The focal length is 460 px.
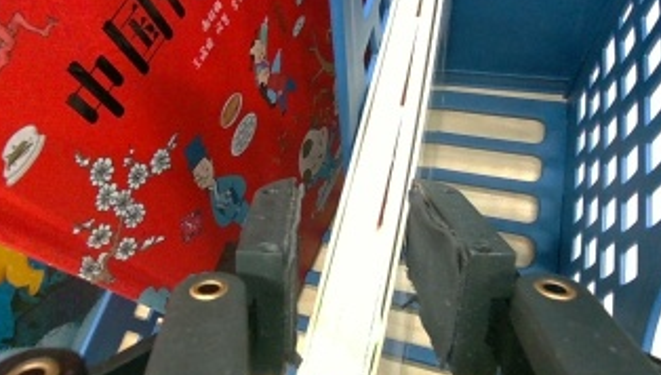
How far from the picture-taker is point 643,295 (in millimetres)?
128

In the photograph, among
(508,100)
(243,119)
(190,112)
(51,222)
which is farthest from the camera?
(508,100)

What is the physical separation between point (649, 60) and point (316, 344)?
0.493 feet

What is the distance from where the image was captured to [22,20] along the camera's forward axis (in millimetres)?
87

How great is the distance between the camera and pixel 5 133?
8.9 centimetres

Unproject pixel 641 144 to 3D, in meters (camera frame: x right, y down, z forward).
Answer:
(0.099, -0.014, 0.149)

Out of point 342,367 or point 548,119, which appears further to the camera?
point 548,119

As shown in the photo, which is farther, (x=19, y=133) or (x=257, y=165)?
(x=257, y=165)

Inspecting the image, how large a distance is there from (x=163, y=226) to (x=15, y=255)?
0.093 metres

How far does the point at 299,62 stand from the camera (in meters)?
0.184

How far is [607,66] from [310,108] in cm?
12.9

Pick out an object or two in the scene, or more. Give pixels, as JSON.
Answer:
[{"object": "thin red picture book", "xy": [377, 196]}]

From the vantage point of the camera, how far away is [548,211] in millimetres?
234

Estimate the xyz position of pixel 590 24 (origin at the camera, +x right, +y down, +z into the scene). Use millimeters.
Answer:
(124, -78, 221)

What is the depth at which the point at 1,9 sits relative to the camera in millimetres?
83

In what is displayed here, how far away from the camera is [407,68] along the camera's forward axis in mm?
111

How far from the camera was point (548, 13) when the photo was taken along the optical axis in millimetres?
222

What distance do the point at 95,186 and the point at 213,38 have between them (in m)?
0.056
